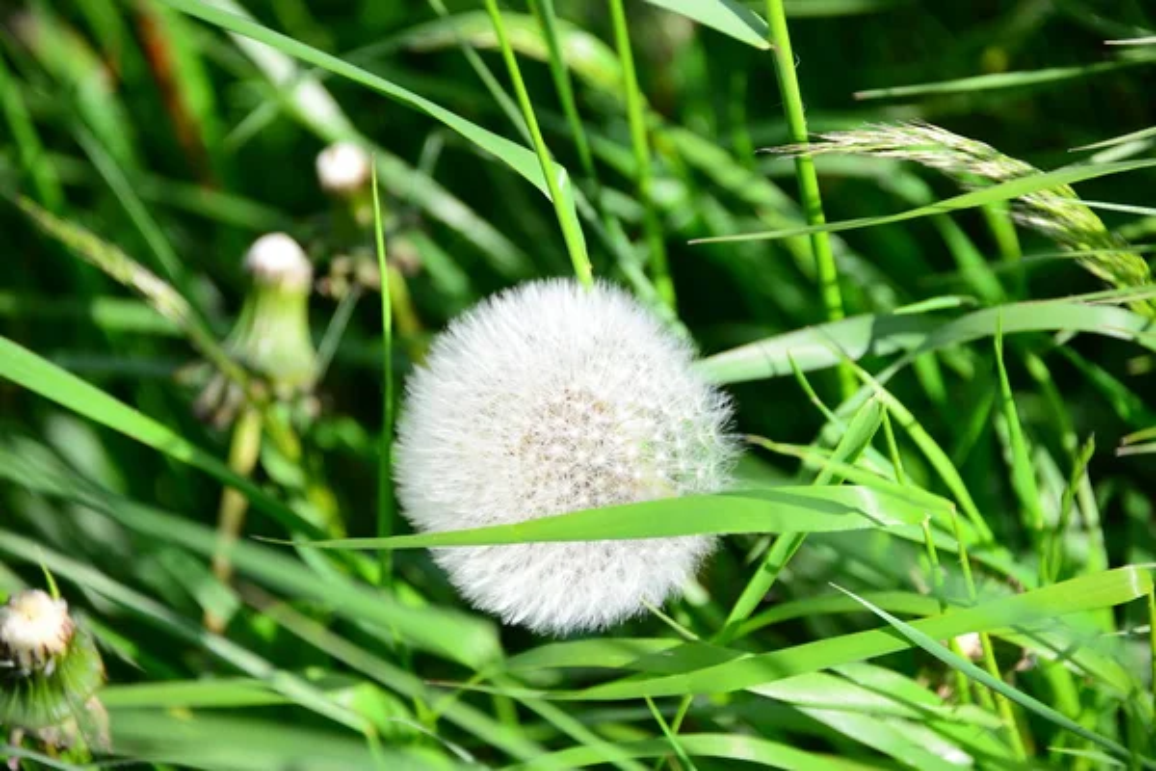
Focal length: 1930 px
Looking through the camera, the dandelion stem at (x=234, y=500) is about 32.4 cm away.
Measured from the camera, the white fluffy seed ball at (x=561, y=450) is 23.2 cm away.
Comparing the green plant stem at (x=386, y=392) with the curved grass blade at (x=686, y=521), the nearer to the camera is the curved grass blade.
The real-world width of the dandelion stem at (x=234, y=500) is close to 0.4 cm.
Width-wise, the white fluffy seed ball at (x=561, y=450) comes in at 4.2 cm.
